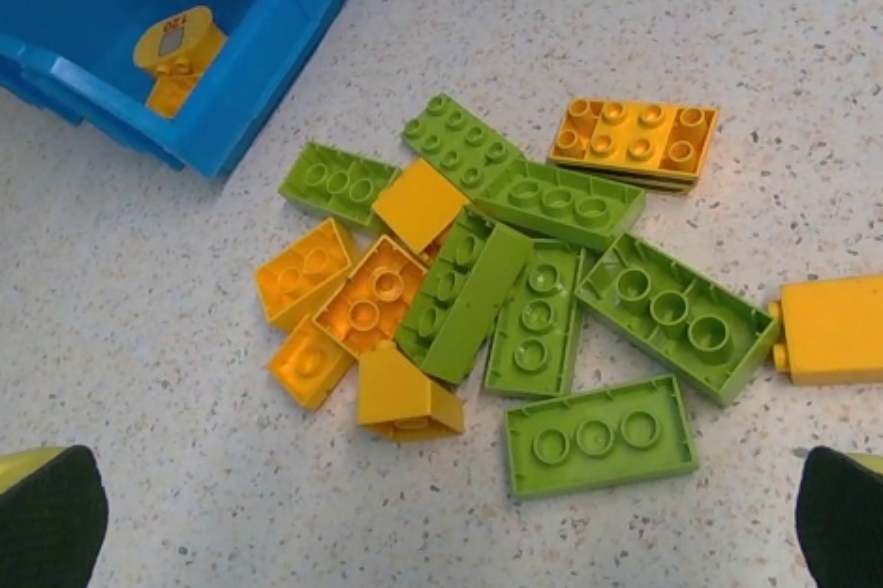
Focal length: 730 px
**Question:** If the photo is rotated 180 degrees, on which side of the green brick located at (613,436) does the lime green lego located at (446,325) appear, right or left?
**Answer:** right

**Question:** After rotating the frame by 180°, which direction from the green brick located at (613,436), right or left, would you look to find the lime green lego located at (446,325)?
**Answer:** right

